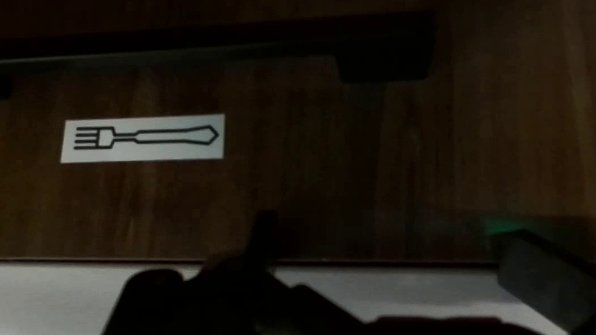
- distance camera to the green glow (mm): 146
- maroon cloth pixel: not in this picture
